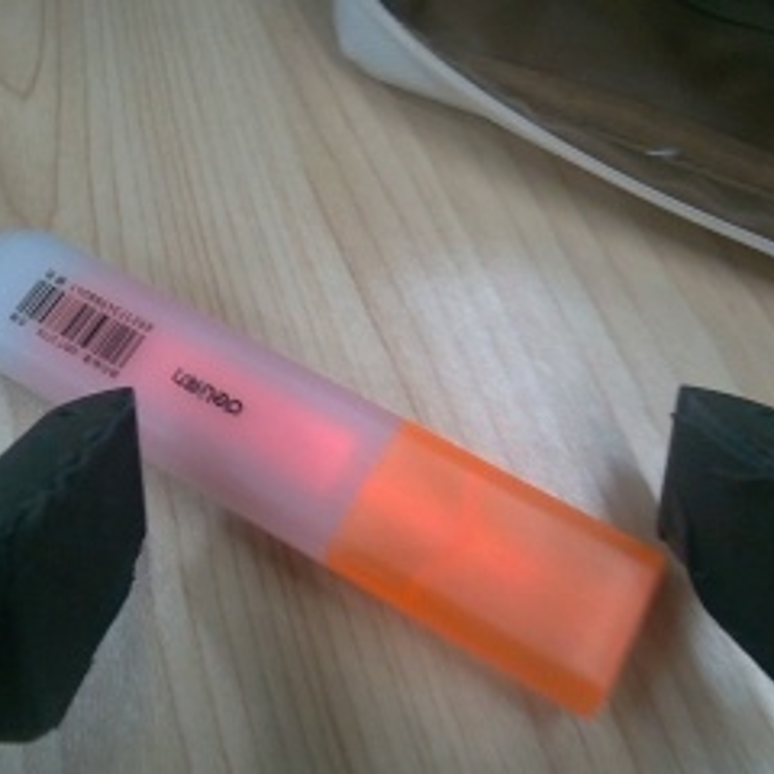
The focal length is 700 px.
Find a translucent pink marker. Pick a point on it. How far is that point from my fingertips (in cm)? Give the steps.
Where the fingertips would meet: pixel (395, 440), depth ≈ 11.2 cm
Translucent pink marker: pixel (491, 559), depth ≈ 9.3 cm
Ahead = object depth - fingertip depth = 9.3 - 11.2 = -1.9 cm
Right of the fingertips ≈ 1.1 cm
Down from the fingertips ≈ 1.4 cm
Straight-line distance = sqrt(ahead^2 + right^2 + down^2) = sqrt((-1.9)^2 + 1.1^2 + 1.4^2) = 2.6 cm
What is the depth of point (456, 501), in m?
0.096
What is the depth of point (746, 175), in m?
0.120
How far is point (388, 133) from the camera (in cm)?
14.2
